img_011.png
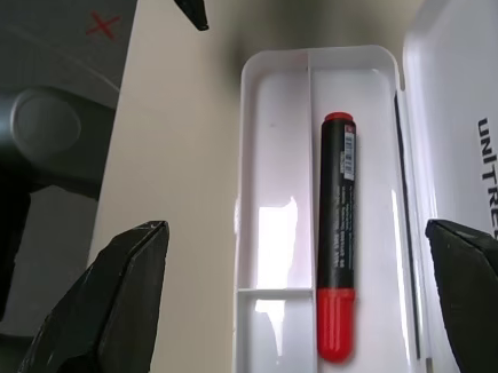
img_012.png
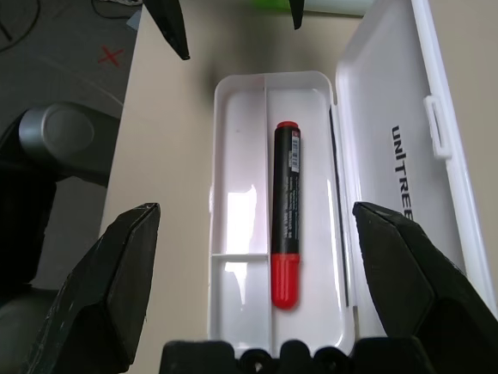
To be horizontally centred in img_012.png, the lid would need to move left.
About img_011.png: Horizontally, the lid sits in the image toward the right.
